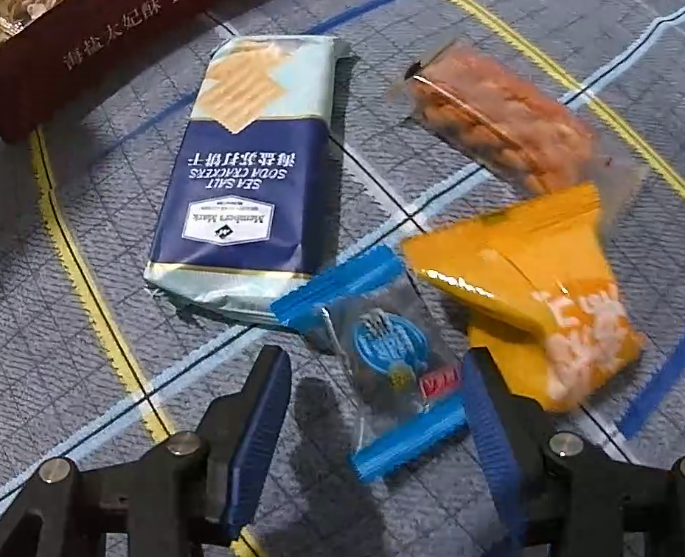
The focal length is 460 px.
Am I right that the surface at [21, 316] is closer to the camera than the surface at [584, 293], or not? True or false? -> False.
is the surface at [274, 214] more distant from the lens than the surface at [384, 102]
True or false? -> False.
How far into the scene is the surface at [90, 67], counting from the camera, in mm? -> 185
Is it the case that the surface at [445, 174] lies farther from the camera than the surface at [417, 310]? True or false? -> True.
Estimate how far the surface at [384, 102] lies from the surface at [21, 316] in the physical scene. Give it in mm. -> 174
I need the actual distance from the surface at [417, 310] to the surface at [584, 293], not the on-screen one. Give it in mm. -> 47
